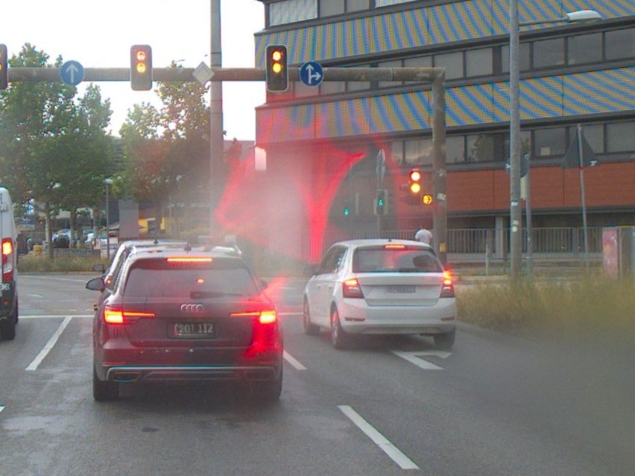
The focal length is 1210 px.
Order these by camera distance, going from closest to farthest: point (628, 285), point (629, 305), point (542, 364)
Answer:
point (542, 364) → point (629, 305) → point (628, 285)

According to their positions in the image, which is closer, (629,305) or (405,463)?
(405,463)

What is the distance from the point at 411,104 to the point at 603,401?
168ft

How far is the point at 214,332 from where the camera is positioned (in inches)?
417

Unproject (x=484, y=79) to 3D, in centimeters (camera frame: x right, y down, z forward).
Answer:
(802, -732, 5965)

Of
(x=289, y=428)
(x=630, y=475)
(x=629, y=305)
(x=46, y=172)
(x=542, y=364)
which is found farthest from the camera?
(x=46, y=172)

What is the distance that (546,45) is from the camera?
62.7m

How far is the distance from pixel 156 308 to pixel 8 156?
51.3 m

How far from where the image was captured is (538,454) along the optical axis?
28.6 feet

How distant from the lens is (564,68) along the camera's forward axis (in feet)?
187

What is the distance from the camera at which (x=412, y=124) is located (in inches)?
2443

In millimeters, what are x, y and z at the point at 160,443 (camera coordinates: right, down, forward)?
(-1141, 1431, 8779)

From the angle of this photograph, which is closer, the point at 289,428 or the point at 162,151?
the point at 289,428

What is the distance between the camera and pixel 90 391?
1045cm

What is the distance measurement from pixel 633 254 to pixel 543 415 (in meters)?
12.0

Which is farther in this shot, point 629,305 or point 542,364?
point 629,305

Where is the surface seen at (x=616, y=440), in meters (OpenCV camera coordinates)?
(2.28, 1.47, 9.51)

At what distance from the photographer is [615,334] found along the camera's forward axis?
15078 millimetres

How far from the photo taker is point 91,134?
2354 inches

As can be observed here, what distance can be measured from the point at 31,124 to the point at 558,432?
170 ft

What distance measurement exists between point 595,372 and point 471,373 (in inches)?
60.4

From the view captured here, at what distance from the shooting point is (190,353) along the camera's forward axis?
34.6 feet

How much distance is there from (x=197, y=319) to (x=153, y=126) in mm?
43787
